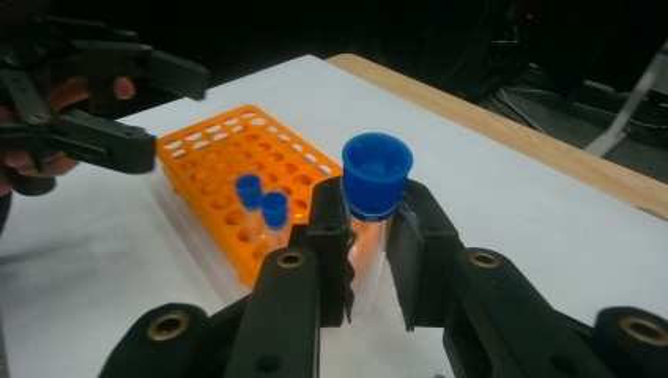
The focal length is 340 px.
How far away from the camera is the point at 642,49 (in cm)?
155.9

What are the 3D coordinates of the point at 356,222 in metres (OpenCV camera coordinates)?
(0.006, 0.008, 0.081)

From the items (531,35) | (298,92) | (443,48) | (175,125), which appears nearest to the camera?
(175,125)

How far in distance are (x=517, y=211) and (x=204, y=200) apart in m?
0.298

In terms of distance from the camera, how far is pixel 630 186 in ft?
1.290

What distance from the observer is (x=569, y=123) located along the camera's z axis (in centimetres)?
158.6

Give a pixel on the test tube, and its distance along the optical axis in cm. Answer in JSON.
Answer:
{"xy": [371, 213], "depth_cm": 7.8}

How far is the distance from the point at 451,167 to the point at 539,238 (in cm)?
11.9

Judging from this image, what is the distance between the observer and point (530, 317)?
0.053 meters

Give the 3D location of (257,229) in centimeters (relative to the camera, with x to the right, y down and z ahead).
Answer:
(-4.9, 2.6, 22.2)

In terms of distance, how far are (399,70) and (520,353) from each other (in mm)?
1706

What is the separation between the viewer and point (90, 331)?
257 millimetres

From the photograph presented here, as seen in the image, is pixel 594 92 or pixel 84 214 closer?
pixel 84 214

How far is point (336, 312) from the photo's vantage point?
81 millimetres

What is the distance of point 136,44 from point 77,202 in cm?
21.6

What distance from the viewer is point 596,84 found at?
5.844 ft

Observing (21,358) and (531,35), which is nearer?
(21,358)

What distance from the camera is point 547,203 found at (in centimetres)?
34.7
